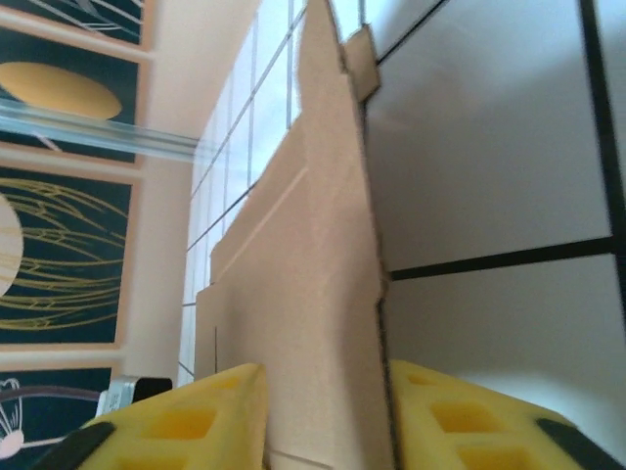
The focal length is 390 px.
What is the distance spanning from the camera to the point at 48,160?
71.0 centimetres

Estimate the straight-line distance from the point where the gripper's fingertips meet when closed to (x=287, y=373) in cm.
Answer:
15.1

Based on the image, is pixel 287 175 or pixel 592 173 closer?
pixel 592 173

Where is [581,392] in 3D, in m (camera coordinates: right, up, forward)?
(0.062, -0.035, 0.088)

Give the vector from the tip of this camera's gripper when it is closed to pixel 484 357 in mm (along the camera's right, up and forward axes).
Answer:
(48, 0, 20)

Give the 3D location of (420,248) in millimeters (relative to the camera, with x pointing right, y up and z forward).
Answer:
(40, -3, 143)

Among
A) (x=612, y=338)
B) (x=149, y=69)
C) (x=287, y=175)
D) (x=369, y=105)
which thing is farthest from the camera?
(x=149, y=69)

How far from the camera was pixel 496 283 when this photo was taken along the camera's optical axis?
0.112 m

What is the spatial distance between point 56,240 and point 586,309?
80.3 centimetres

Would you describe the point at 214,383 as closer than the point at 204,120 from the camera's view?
Yes

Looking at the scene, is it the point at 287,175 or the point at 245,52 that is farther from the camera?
the point at 245,52

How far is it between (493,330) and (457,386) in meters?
0.044

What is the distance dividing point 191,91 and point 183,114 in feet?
0.271

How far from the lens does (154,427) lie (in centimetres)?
6.5

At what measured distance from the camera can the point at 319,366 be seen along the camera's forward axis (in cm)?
19.9

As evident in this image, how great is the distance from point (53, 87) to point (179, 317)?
450 millimetres

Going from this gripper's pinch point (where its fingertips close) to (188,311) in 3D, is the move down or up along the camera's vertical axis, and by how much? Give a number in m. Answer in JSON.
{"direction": "down", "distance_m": 0.088}

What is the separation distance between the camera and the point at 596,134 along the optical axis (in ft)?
0.297

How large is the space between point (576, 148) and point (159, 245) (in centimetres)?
75.9

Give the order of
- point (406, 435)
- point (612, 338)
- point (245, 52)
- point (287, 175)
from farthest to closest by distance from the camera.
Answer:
1. point (245, 52)
2. point (287, 175)
3. point (612, 338)
4. point (406, 435)

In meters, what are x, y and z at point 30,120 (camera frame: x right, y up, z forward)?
(-0.508, 0.213, 0.689)

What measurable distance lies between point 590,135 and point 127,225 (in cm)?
77.9

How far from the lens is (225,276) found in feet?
1.316

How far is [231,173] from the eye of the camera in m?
0.445

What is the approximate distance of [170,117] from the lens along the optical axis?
0.714m

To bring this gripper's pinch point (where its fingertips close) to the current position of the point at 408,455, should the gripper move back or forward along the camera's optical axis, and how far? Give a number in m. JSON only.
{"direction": "back", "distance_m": 0.031}

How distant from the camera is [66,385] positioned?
65.9 centimetres
